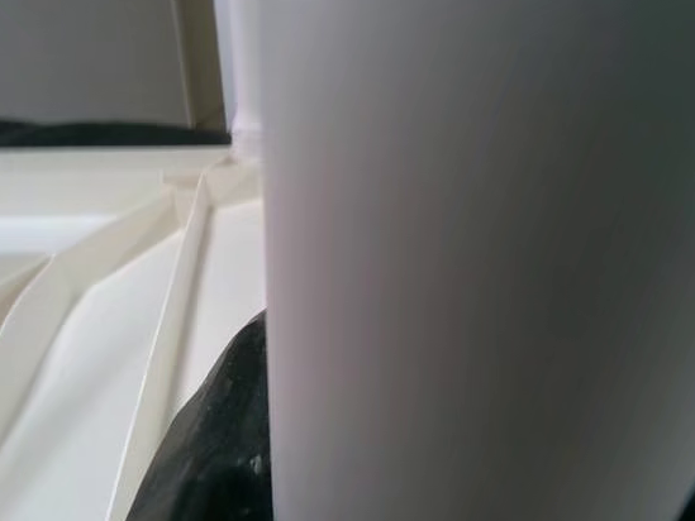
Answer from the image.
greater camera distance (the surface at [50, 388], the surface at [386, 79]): The surface at [50, 388].
